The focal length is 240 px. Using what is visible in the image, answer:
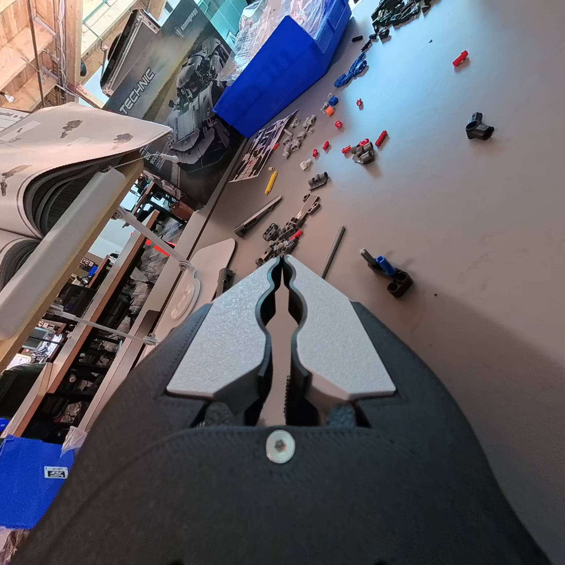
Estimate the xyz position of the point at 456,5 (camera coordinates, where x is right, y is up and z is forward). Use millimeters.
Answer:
(180, 287, 245)

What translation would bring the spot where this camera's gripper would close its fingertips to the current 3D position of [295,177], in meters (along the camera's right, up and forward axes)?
(0.017, 0.129, 0.175)

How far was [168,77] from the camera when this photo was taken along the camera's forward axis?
0.53m

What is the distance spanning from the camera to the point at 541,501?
0.08 meters

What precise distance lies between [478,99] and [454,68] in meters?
0.06

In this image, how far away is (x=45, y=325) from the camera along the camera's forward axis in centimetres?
291.0

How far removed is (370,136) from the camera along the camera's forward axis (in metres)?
0.25

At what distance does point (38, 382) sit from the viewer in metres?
1.46

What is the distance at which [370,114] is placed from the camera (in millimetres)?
266

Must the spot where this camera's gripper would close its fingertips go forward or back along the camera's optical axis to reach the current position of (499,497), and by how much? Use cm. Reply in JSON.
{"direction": "back", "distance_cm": 10.5}

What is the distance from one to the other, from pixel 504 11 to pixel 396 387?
1.051ft

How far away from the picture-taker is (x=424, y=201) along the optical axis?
0.544ft

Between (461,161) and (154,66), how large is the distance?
66.1cm

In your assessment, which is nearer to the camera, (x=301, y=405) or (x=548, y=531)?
(x=548, y=531)

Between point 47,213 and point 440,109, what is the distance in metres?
0.38

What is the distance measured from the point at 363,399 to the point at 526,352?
8.9cm

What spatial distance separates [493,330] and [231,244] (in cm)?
32.4

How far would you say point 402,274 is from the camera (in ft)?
0.47

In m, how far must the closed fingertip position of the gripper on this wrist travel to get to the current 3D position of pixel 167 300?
0.41

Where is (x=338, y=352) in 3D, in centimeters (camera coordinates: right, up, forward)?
(1.7, -2.2, 7.4)

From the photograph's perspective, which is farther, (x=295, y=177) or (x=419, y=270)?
(x=295, y=177)

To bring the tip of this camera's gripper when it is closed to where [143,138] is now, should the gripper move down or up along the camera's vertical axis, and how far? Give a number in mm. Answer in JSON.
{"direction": "up", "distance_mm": 182}

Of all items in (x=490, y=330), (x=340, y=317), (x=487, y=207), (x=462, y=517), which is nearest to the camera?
(x=462, y=517)

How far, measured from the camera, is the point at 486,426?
9.7cm

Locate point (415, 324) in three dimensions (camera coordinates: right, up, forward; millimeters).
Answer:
(75, -24, 134)

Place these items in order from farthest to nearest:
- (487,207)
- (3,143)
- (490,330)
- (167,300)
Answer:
(167,300) > (3,143) > (487,207) > (490,330)

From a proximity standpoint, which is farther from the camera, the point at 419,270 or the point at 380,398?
the point at 419,270
